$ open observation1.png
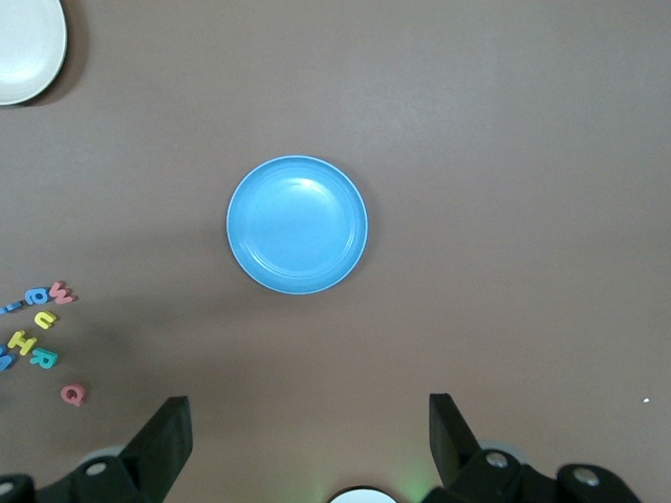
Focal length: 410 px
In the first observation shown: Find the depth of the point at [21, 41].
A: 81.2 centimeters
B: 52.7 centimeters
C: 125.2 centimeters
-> B
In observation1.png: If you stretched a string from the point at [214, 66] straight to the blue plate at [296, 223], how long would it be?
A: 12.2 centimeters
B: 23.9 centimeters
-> B
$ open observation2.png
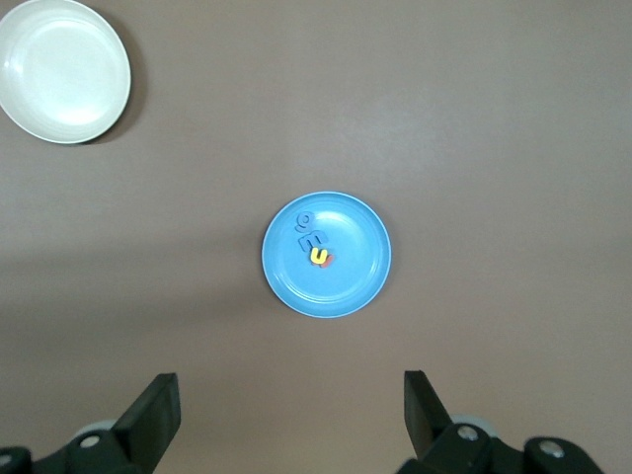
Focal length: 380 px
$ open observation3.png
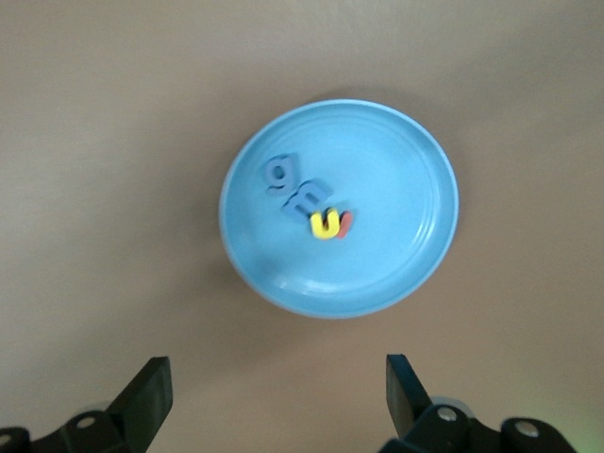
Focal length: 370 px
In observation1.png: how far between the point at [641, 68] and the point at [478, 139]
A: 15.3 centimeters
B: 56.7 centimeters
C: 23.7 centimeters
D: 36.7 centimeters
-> C
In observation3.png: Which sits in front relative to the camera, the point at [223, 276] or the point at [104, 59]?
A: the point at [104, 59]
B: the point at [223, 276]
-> A
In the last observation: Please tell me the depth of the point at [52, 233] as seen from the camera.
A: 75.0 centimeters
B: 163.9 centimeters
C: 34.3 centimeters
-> C
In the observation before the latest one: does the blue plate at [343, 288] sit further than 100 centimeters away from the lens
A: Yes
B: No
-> B
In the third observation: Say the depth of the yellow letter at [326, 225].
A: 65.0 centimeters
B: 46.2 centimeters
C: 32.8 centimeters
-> C
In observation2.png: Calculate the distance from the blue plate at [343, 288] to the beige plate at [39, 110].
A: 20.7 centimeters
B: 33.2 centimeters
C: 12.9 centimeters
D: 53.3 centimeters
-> D
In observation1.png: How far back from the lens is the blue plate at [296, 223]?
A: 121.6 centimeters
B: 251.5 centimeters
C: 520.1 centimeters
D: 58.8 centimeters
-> D
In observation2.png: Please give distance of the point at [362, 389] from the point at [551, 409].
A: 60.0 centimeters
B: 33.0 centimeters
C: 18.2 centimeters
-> B
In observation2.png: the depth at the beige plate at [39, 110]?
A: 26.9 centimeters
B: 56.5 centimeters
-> B
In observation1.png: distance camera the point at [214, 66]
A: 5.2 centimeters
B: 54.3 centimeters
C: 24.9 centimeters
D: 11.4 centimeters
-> B
